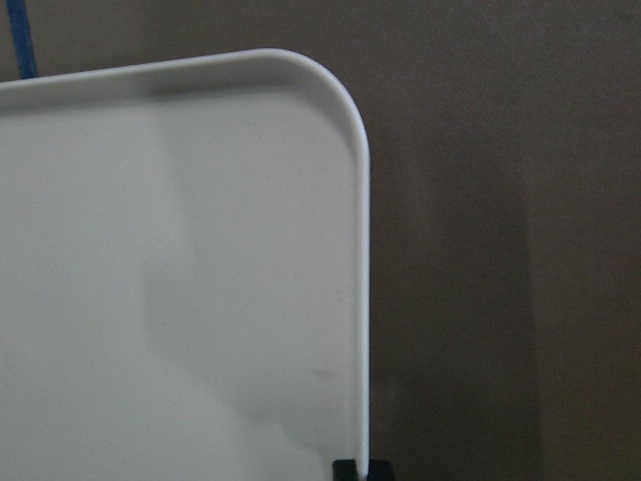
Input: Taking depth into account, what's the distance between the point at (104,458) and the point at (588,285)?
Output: approx. 20.8 centimeters
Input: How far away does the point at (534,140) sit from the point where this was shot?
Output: approx. 15.8 centimeters
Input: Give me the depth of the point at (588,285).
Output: approx. 16.2 centimeters
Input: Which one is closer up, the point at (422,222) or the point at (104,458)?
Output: the point at (422,222)
